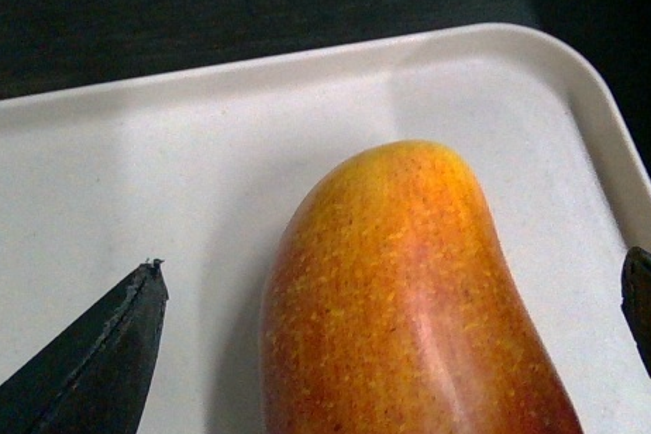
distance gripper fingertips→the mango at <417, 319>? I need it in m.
0.010 m

